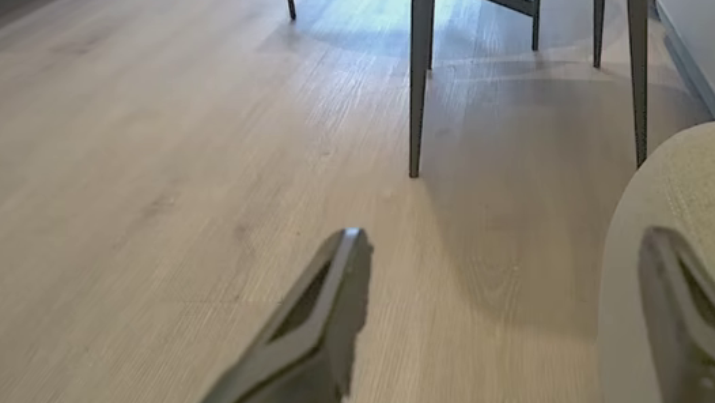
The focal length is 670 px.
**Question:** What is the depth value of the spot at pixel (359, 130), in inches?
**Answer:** I'd estimate 50.1 inches.

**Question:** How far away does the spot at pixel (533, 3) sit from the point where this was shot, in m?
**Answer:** The spot at pixel (533, 3) sits about 1.503 meters away.

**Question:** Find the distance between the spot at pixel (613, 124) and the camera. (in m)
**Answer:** It's 1.169 meters away.

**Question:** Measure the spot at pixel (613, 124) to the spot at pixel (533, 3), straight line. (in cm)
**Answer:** Around 47.1 centimeters.

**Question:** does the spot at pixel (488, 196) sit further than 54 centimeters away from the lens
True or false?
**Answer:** true

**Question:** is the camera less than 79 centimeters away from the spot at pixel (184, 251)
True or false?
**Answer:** false

